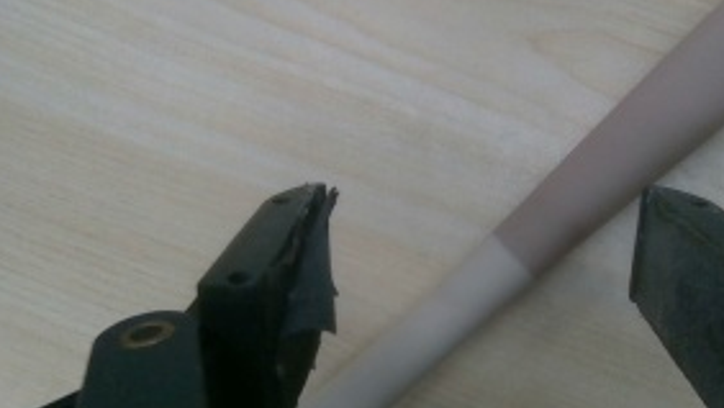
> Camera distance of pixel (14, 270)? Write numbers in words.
seventeen centimetres
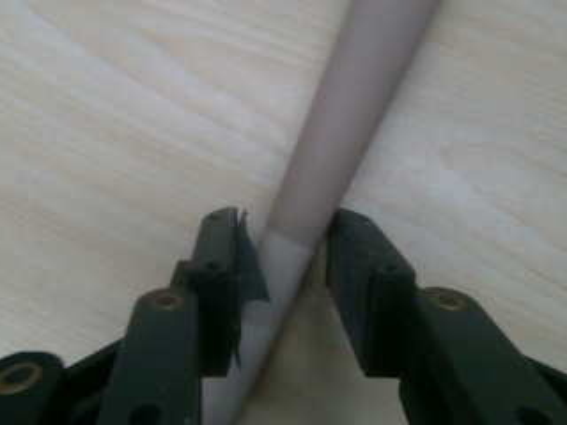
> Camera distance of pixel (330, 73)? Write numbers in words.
nine centimetres
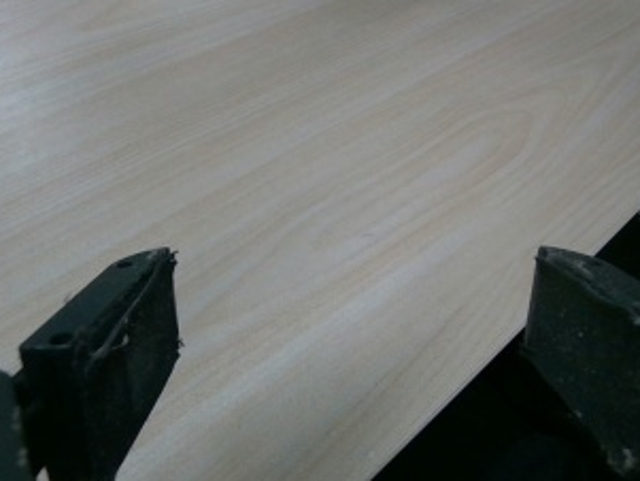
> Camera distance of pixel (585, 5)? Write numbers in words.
twenty-nine centimetres
